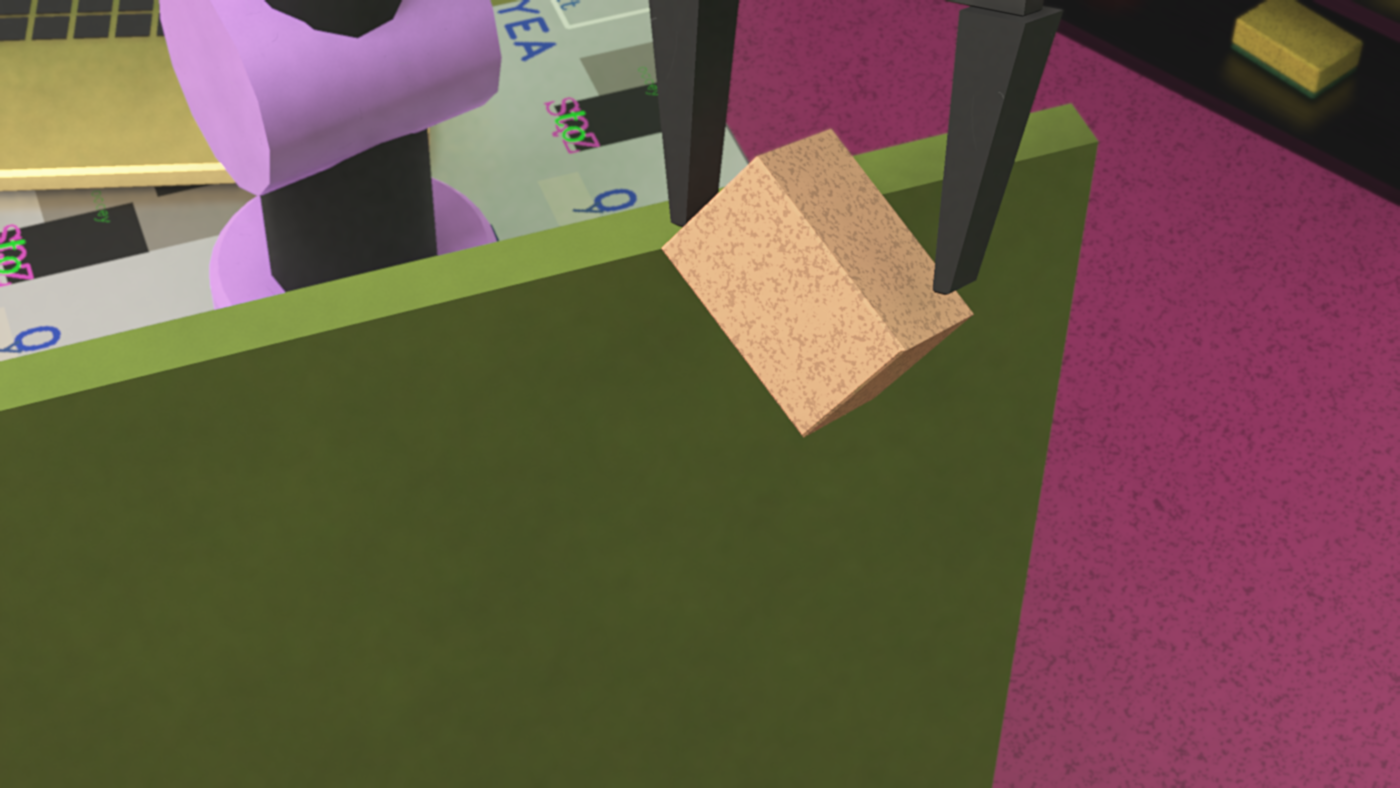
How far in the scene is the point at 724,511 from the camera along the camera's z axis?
924mm

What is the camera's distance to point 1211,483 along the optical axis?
2.095 meters

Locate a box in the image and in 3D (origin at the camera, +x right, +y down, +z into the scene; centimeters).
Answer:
(815,280), at (3.1, -3.1, 71.5)

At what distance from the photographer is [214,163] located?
46.02 inches

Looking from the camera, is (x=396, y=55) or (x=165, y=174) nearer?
(x=396, y=55)

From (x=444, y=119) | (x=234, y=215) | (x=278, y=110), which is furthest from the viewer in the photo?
(x=234, y=215)

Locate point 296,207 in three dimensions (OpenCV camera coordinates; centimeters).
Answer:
(-15.7, -7.3, 103.7)

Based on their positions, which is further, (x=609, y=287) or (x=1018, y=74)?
(x=609, y=287)

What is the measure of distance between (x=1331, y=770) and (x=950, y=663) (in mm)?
949

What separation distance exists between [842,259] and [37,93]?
600mm

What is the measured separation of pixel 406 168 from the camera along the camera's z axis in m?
1.036

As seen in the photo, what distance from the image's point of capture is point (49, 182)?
3.831ft

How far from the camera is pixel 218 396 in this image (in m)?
0.798

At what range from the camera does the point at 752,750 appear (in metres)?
1.036

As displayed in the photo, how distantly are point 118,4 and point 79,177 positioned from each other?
0.117m

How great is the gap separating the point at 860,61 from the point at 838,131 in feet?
0.331

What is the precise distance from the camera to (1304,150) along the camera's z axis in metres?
2.357

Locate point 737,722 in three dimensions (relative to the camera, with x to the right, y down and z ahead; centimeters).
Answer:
(1.4, 12.6, 101.8)
